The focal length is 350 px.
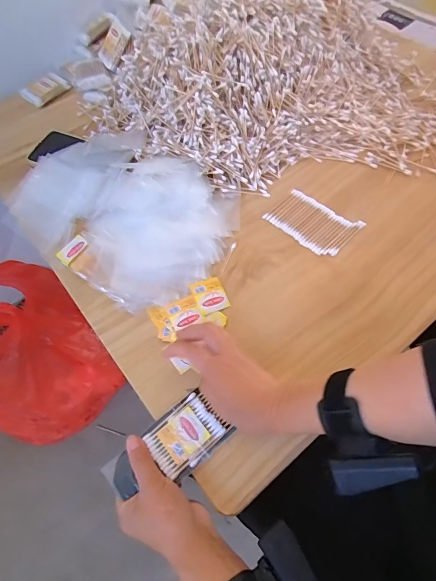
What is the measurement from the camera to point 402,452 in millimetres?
277

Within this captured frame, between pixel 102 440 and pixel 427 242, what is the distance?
82.7cm

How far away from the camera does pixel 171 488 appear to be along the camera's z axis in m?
0.326

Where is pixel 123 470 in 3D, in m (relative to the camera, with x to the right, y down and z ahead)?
(-0.096, 0.182, 0.348)

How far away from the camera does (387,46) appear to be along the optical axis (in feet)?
2.049

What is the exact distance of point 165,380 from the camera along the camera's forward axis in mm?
395

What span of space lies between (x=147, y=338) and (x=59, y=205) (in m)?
0.245

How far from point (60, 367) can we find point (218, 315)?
512 millimetres

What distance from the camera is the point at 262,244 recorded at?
476 mm

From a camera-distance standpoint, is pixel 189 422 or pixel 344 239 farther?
pixel 344 239

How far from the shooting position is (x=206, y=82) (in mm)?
496

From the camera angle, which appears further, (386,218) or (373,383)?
(386,218)

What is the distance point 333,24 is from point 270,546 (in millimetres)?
723

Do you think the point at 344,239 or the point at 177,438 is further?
the point at 344,239

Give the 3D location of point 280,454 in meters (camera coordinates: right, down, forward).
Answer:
(0.064, 0.167, 0.352)

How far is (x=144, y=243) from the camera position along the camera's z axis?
43.8 centimetres

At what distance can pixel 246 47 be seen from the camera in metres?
0.515

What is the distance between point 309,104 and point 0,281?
0.684m

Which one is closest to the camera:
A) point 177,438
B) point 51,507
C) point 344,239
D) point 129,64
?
point 177,438

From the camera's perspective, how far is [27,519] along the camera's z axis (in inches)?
30.48

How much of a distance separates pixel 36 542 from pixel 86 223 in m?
0.723

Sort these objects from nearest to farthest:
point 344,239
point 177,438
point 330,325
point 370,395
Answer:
1. point 370,395
2. point 177,438
3. point 330,325
4. point 344,239

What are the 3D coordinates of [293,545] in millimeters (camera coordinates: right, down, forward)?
(62, 210, 285)
